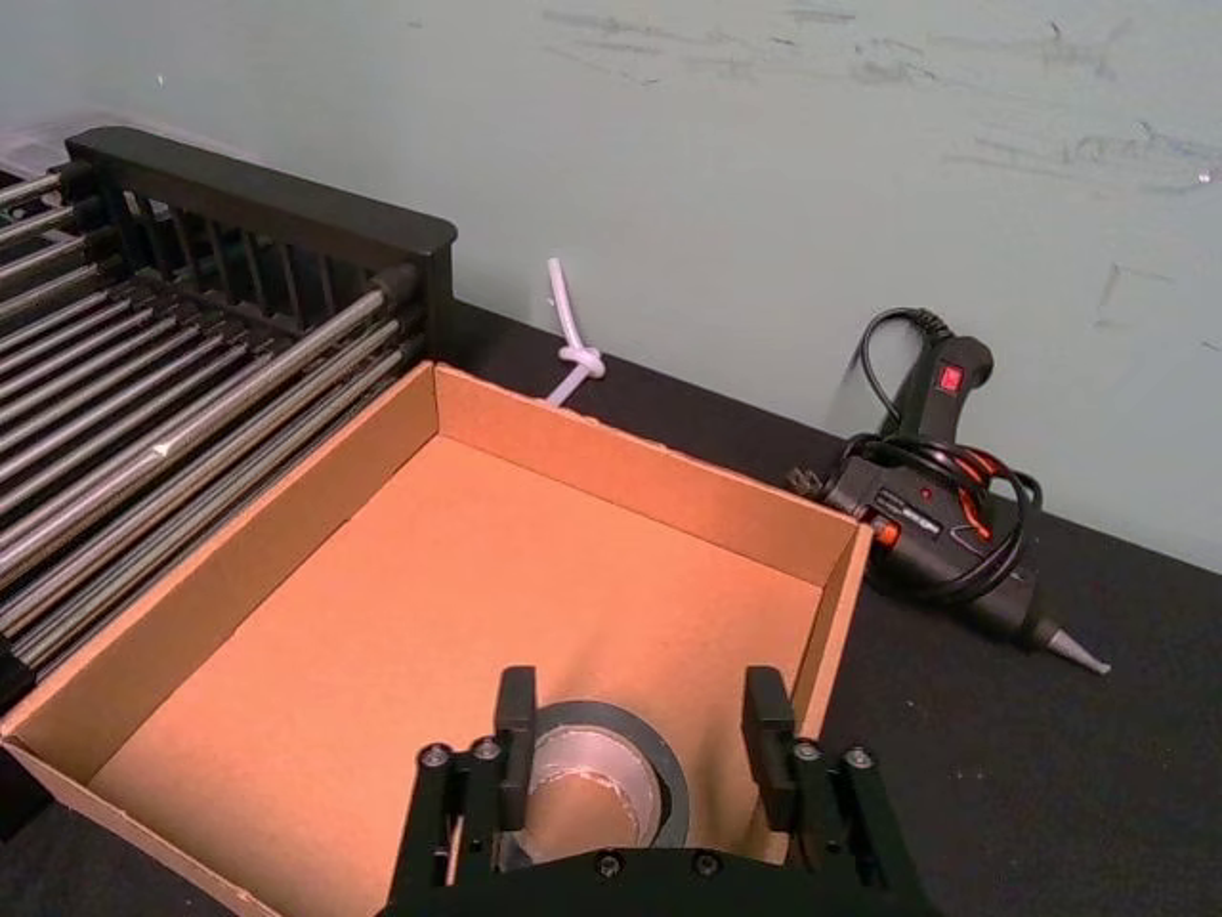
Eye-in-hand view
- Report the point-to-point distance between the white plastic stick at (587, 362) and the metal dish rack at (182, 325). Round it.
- The actual distance between the white plastic stick at (587, 362) and the metal dish rack at (182, 325) is close to 21 centimeters.
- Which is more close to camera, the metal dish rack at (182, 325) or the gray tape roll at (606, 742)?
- Depth-wise, of the metal dish rack at (182, 325) and the gray tape roll at (606, 742), the nearer is the gray tape roll.
